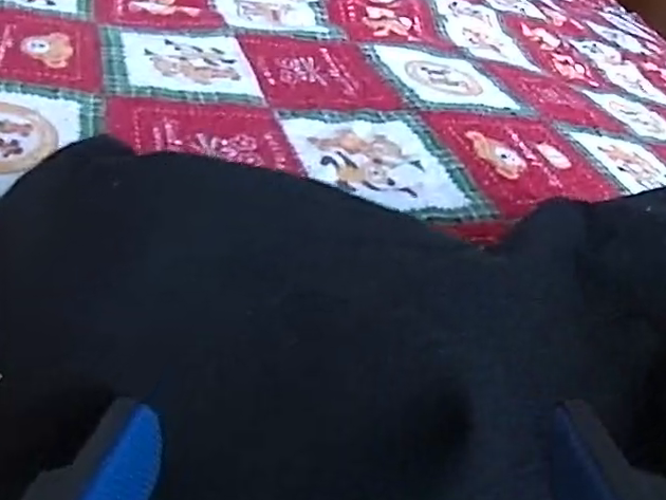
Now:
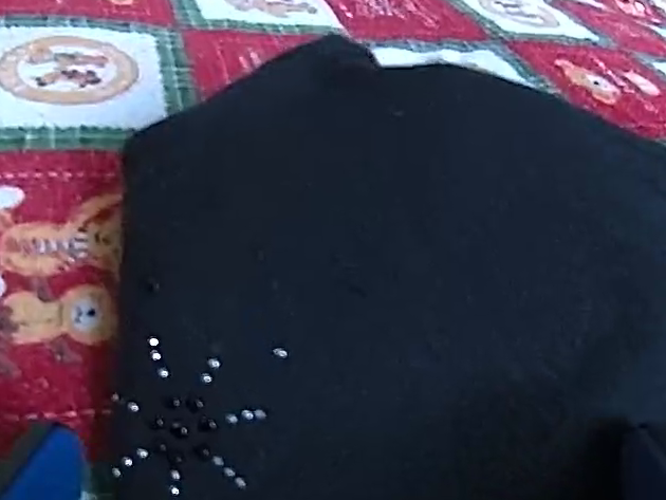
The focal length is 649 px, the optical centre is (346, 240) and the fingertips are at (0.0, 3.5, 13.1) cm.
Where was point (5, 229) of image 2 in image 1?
out of view
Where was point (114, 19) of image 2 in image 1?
[46, 84]
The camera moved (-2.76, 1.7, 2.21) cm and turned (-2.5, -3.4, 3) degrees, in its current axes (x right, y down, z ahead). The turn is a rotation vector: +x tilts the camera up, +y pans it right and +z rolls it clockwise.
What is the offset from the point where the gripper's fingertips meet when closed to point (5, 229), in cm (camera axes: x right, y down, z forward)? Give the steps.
Match in image 1: out of view, so can't triangulate
Estimated depth: about 14.8 cm
Right of the camera: about -8.6 cm
Down from the camera: about -0.3 cm
Offset = (right, down, depth) - fingertips = (-8.6, -0.3, 14.8) - (0.0, 3.5, 13.1) = (-8.6, -3.8, 1.7) cm
Between the fingers? no
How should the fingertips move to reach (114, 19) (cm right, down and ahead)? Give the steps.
Match in image 1: (46, 84)
Lens distortion: too large to triangulate
Estimated depth: about 25.0 cm
Right of the camera: about -9.8 cm
Down from the camera: about -9.3 cm
Offset = (right, down, depth) - fingertips = (-9.8, -9.3, 25.0) - (0.0, 3.5, 13.1) = (-9.8, -12.8, 11.9) cm
Between the fingers? no
